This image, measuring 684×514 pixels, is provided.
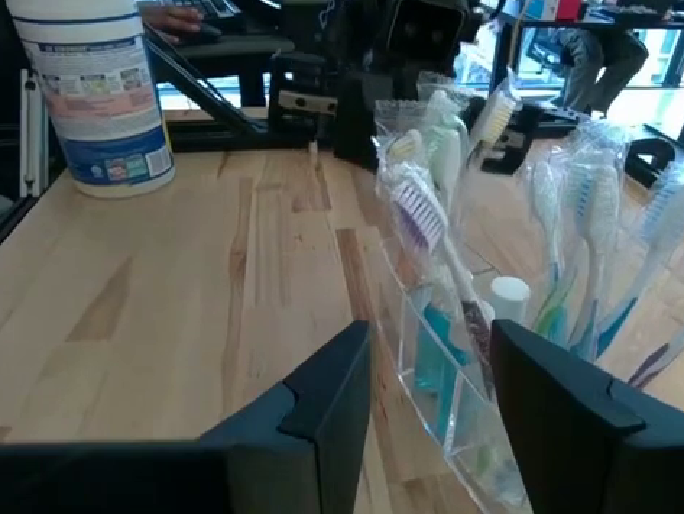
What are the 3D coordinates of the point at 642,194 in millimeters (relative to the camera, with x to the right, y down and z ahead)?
(376, -78, 546)

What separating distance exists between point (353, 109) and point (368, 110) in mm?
11

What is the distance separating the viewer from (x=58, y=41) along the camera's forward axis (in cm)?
45.1

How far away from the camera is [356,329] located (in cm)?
10.0

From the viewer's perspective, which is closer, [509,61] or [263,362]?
[263,362]

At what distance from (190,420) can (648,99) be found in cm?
410.4

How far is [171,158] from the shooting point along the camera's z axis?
574 mm

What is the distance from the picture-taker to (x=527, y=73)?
10.376 feet

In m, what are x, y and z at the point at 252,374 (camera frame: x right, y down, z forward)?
(-0.061, 0.081, 0.334)

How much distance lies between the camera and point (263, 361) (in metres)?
0.34

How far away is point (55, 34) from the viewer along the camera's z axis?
448 millimetres

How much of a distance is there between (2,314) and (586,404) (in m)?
0.44

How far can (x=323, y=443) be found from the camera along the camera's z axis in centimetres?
6.2

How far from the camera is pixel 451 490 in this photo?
25.8 centimetres

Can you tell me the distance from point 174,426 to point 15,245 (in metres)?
0.29

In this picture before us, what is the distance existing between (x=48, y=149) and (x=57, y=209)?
95 millimetres

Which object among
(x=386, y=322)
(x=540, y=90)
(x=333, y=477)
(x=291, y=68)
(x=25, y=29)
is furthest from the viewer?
(x=540, y=90)

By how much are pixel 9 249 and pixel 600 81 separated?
9.891 ft

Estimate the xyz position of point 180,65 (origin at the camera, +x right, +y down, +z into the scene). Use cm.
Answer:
(-20.0, -23.9, 60.7)

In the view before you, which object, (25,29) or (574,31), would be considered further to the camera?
(574,31)

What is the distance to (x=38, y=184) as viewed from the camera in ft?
1.83

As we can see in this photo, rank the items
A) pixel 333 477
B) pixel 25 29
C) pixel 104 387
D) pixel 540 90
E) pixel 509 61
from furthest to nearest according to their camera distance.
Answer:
pixel 540 90
pixel 509 61
pixel 25 29
pixel 104 387
pixel 333 477
